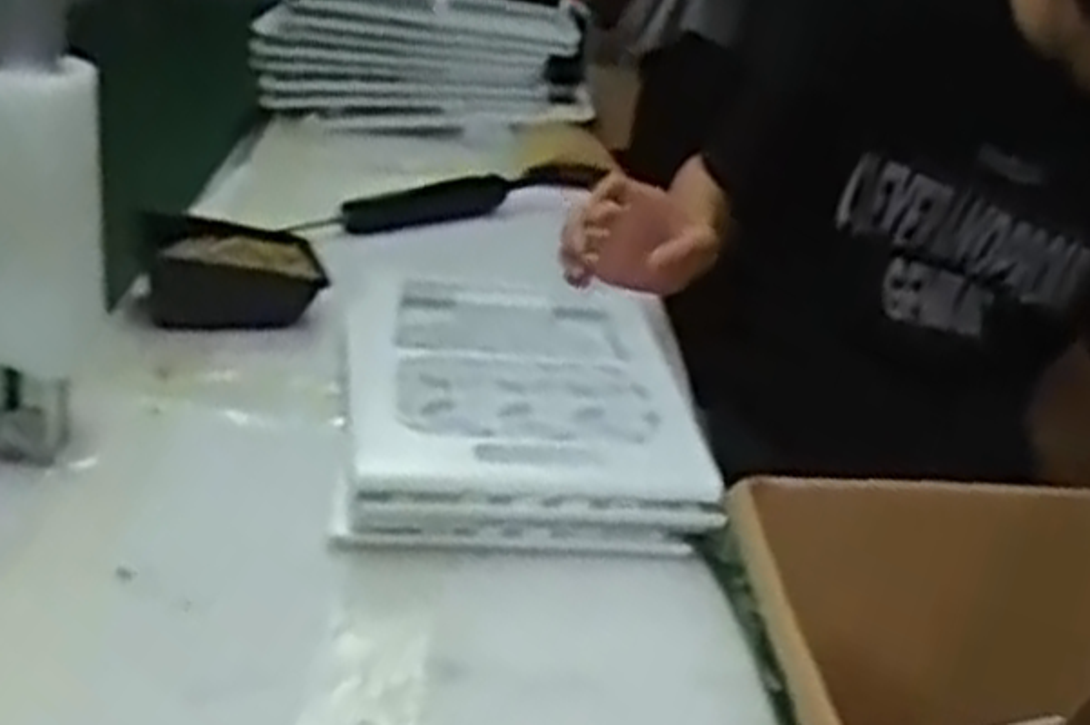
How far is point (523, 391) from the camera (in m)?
0.942
